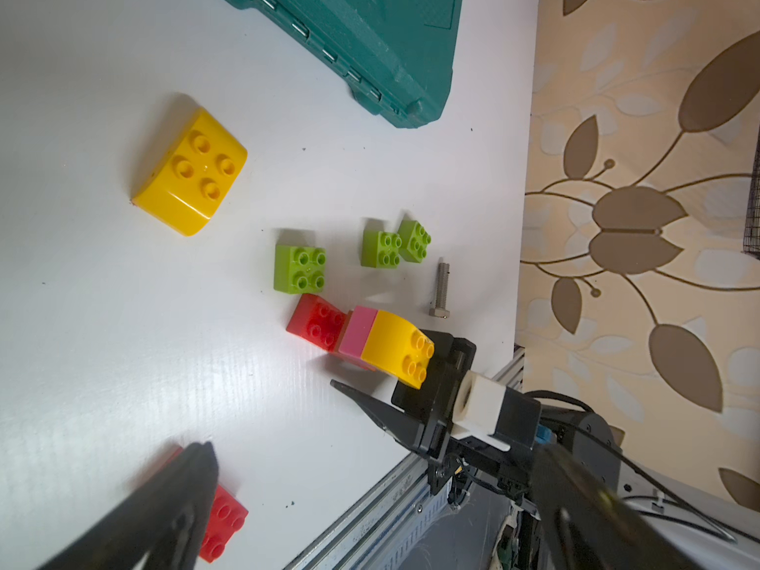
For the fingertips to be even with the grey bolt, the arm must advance 30 cm.
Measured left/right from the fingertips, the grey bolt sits 8 cm right.
